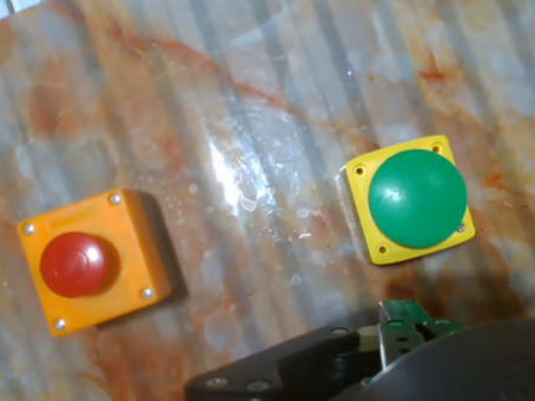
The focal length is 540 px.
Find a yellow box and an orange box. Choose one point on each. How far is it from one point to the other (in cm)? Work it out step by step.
Yellow box: pixel (388, 252), depth ≈ 34.9 cm
Orange box: pixel (102, 222), depth ≈ 34.9 cm
Offset in the image plane ≈ 18.6 cm
Depth offset = 34.9 − 34.9 = 0.0 cm
Total distance = √(offset in the image plane² + depth offset²) = √(18.6² + 0.0²) = 18.6 cm
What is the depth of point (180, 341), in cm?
40.9
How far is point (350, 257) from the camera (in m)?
0.414
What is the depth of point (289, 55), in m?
0.421
